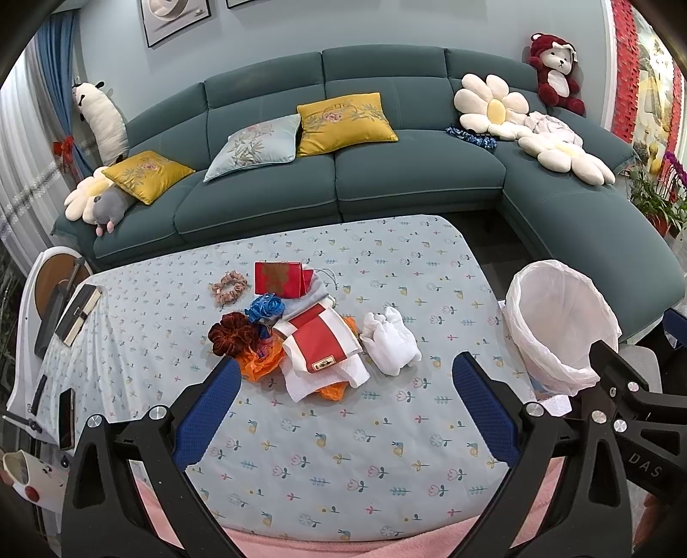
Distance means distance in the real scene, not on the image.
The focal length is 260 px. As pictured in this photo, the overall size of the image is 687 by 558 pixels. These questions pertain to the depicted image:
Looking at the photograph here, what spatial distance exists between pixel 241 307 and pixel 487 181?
0.979 meters

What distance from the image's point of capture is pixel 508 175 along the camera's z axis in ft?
2.838

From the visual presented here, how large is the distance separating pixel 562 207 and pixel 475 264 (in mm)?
532

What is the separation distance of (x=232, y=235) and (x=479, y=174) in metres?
1.022

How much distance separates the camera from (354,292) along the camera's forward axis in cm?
45.9

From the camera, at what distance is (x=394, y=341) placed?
1.133 ft

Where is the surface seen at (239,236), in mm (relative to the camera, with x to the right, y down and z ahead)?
(-428, -174, 1007)

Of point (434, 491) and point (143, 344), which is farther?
point (143, 344)

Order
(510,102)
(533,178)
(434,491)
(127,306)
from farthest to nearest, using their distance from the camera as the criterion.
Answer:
(510,102) > (533,178) > (127,306) > (434,491)

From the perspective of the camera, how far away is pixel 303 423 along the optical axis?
31.1 centimetres

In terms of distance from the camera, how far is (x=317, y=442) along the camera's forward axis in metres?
0.291

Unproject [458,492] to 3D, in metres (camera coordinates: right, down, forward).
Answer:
(0.137, 0.257, 0.218)

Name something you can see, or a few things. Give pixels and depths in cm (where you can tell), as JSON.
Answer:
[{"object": "phone", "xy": [65, 419]}, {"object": "book", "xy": [80, 313]}, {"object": "table", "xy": [326, 472], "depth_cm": 26.2}]

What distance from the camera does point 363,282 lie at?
47.2 cm

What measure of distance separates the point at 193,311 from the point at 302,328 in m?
0.279

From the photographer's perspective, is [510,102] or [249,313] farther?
[510,102]

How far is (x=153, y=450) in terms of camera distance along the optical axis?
4.9 centimetres

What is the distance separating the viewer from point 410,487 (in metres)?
0.236
